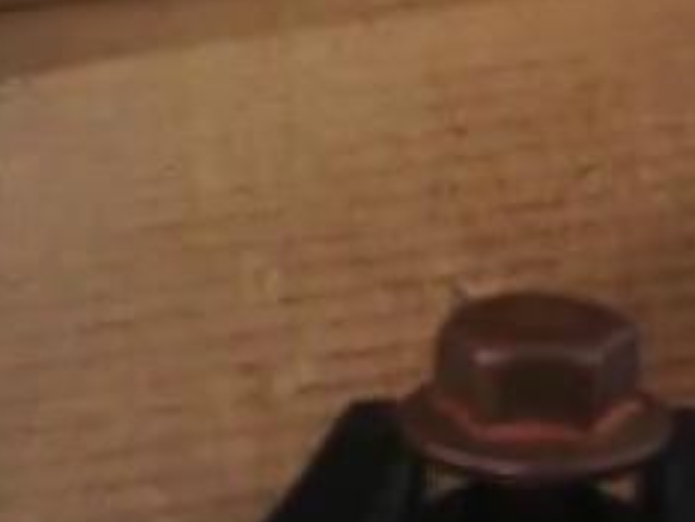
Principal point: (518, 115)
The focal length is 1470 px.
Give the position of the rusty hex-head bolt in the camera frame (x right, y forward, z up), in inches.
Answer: [0.0, 4.1, -0.8]
